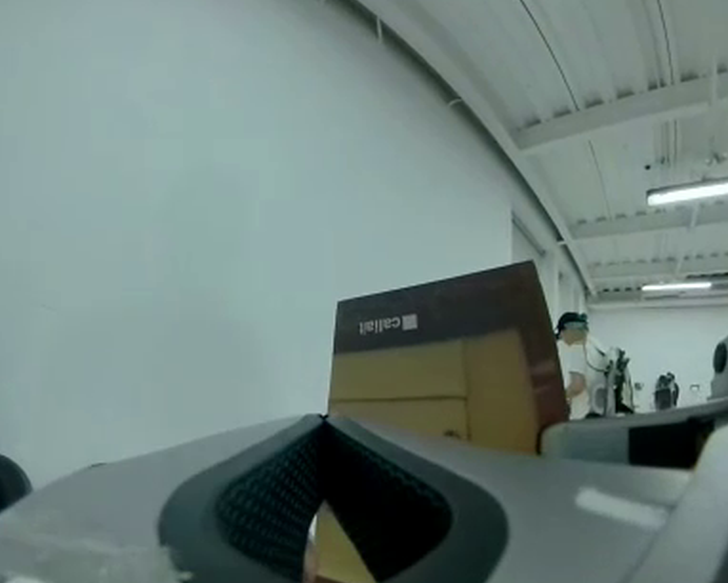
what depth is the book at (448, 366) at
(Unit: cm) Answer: It's 19.7 centimeters away.
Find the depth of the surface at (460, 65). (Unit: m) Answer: Roughly 1.527 meters from the viewpoint.
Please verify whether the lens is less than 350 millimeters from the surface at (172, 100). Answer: no
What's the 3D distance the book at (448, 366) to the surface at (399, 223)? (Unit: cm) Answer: roughly 113.0 centimeters
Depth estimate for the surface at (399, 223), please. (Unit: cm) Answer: Close to 126.7 centimeters.
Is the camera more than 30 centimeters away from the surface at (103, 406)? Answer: yes
